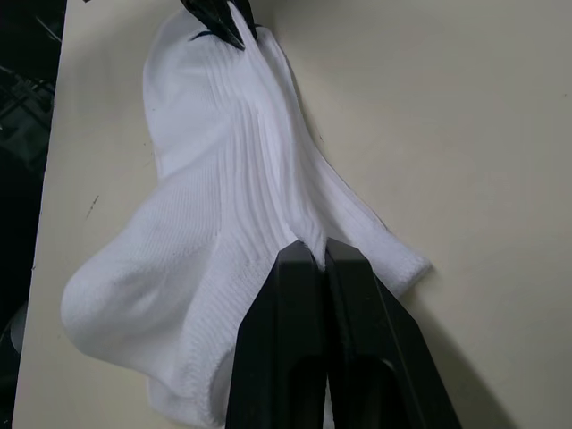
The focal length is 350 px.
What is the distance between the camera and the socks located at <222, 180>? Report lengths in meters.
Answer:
I'd say 0.131 m.
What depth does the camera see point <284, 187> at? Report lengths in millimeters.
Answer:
118 mm.
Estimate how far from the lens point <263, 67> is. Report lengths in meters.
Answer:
Depth: 0.157 m.
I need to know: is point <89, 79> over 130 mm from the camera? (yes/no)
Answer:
Yes.
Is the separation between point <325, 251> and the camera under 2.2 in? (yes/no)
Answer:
No.
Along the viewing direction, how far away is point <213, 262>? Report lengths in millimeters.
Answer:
Depth: 111 mm.
